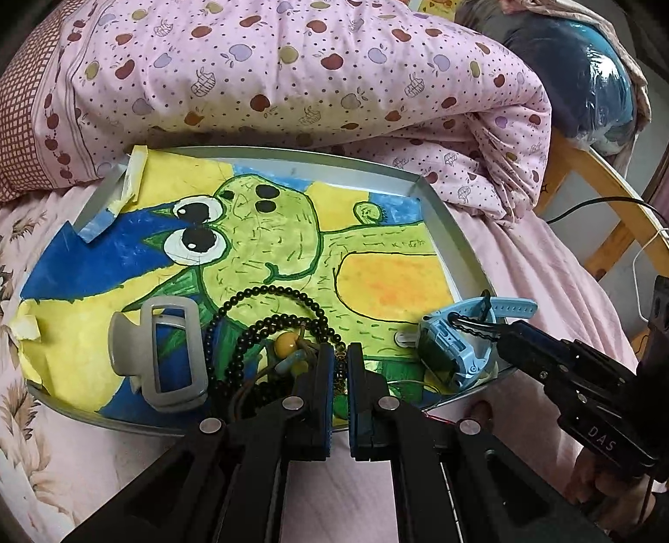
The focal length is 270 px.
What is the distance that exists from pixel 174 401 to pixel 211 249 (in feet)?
0.415

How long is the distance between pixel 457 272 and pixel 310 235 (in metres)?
0.147

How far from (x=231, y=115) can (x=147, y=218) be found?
121 millimetres

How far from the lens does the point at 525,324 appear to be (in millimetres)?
145

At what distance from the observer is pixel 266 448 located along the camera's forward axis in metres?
0.058

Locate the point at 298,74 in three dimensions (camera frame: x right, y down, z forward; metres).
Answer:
(-0.031, -0.169, 0.180)

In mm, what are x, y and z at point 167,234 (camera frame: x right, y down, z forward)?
(-140, -33, 190)

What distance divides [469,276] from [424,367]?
0.350 feet

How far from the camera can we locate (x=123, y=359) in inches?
3.60

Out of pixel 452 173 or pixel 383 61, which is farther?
pixel 452 173

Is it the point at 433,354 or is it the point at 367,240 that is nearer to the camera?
the point at 433,354

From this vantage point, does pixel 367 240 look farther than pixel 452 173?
No

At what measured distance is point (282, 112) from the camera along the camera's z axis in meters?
0.208

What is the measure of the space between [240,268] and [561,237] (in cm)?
52.7

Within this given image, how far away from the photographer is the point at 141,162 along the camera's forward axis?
7.52 inches

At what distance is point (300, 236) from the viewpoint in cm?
22.7

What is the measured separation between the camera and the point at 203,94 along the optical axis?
0.168 metres

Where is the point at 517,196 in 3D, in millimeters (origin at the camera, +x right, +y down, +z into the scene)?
(270, -114, 314)

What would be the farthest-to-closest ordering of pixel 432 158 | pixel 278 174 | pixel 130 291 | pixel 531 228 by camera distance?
1. pixel 531 228
2. pixel 432 158
3. pixel 278 174
4. pixel 130 291

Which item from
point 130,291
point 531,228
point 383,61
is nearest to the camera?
point 130,291

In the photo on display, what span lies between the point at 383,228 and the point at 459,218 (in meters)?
0.143

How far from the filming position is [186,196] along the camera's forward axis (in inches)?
8.71

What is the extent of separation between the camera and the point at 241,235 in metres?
0.211
